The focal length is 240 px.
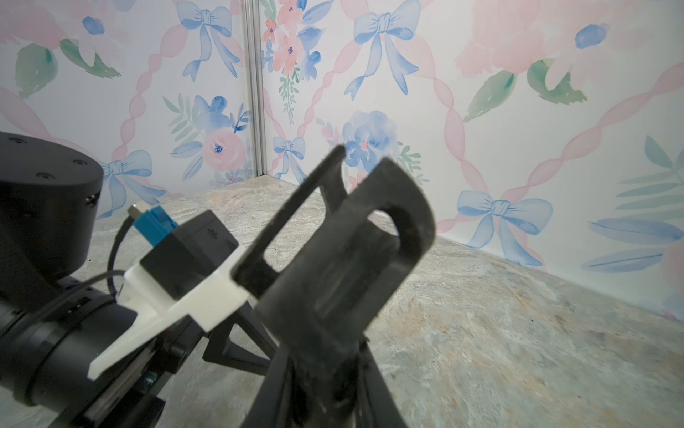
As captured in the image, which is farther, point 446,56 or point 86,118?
point 86,118

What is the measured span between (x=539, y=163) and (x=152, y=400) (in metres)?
0.574

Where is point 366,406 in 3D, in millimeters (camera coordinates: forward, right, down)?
(56, 9, 42)

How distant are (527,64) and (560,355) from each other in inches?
15.63

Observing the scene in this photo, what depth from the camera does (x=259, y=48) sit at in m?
0.704

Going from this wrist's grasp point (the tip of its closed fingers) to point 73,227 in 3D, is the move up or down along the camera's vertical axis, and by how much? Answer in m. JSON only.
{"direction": "up", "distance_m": 0.044}

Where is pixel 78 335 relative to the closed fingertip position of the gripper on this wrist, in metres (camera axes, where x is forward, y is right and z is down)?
(0.035, -0.136, 0.011)

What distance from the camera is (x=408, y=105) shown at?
1.668 ft

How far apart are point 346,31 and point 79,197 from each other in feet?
1.938

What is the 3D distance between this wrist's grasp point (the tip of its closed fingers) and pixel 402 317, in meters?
0.252

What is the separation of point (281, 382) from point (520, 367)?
326mm

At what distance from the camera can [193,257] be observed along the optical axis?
10.5 cm

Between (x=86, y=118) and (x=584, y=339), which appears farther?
(x=86, y=118)

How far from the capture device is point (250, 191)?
0.657 metres

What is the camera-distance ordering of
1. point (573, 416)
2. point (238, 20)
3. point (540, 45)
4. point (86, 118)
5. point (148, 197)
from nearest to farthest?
point (573, 416)
point (540, 45)
point (86, 118)
point (148, 197)
point (238, 20)

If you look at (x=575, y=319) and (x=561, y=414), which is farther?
(x=575, y=319)

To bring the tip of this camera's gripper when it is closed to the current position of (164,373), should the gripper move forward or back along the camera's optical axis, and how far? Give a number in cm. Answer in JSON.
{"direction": "forward", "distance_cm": 5.5}

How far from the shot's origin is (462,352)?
0.276m

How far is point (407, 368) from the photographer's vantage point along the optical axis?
25.5 cm

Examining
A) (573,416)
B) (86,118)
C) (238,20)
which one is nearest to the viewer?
(573,416)

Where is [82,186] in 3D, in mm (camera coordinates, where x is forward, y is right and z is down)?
(123, -126, -13)

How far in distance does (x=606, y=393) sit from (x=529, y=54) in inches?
17.01

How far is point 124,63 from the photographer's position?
1.638ft

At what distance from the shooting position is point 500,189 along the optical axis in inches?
17.81

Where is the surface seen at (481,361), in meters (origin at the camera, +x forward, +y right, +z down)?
(0.267, 0.173, 0.154)

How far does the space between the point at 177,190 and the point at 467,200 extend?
0.717m

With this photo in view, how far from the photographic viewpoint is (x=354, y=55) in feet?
1.792
